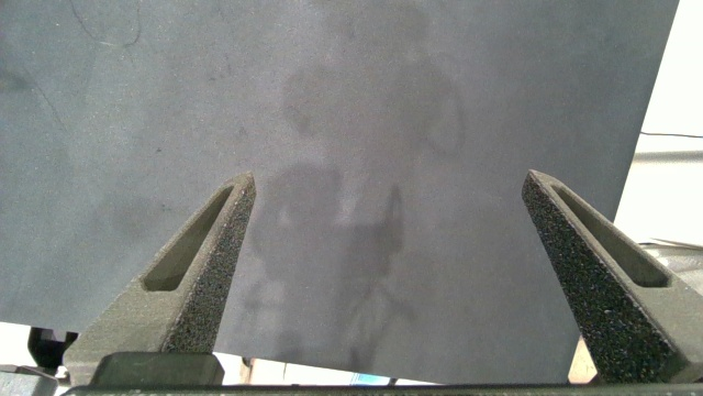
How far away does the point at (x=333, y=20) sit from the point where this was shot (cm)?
~29.3 cm
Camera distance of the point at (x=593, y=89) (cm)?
~33.7 cm
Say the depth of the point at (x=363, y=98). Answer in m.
~0.304 m
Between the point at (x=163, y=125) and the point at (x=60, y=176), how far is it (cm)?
~8.6 cm
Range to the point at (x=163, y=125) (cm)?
~28.1 cm
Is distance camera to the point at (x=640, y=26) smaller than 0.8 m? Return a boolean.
true
